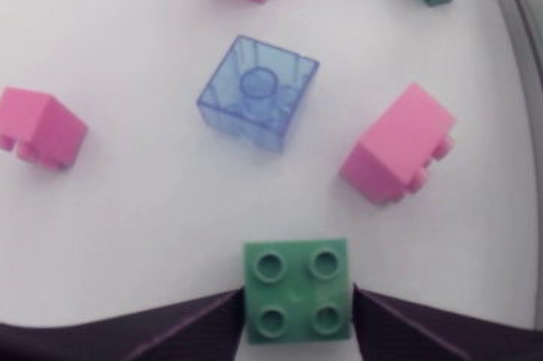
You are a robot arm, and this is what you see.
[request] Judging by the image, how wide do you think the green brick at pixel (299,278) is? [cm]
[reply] The green brick at pixel (299,278): about 3.1 centimetres.
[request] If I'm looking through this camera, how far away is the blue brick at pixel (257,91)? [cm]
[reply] About 10.6 centimetres from the camera.
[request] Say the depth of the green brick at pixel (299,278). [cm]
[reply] 10.1 centimetres, roughly.
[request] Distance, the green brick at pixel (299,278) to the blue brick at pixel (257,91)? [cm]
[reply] I get 6.1 centimetres.
